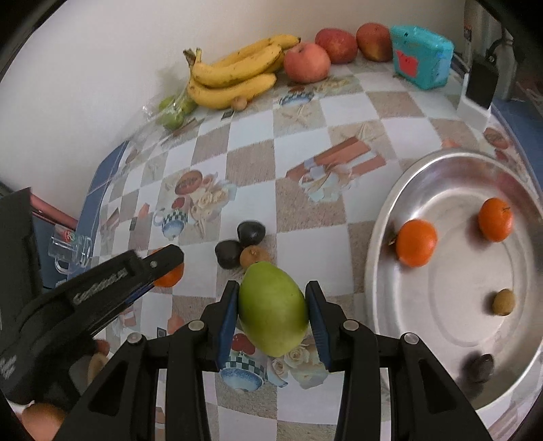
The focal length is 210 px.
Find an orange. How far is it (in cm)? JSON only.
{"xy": [417, 236], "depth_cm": 12.0}
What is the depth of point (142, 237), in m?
0.280
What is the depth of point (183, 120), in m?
0.351
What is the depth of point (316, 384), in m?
0.139
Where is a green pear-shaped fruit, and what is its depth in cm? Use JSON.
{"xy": [272, 310], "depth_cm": 9.8}
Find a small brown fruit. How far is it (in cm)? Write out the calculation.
Location: (253, 254)
Edges: (239, 260), (267, 251)
Size in pixels = √((267 - 239)² + (260 - 251)²) = 29 px
Actual size ≈ 2.5 cm
Depth = focal length · actual size / size in pixels = 210 · 2.5 / 29 = 18.1 cm
